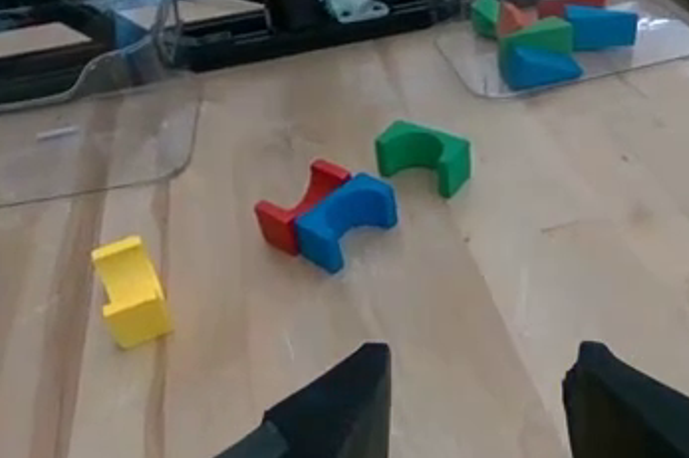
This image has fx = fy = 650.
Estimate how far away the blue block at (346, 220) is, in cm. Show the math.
Physical size ≈ 6.6 cm
Endpoints: (305, 254), (388, 187)
Size in the image = √((388 - 305)² + (254 - 187)²) = 107 px
Depth = focal length · physical size / size in the image = 650 · 6.6 / 107 = 40.1 cm
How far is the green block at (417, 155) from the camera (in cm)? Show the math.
Physical size ≈ 6.8 cm
Endpoints: (375, 142), (469, 173)
Size in the image = √((469 - 375)² + (173 - 142)²) = 99 px
Depth = focal length · physical size / size in the image = 650 · 6.8 / 99 = 44.6 cm
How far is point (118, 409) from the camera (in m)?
0.336
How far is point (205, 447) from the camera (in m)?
0.316
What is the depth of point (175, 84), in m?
0.578
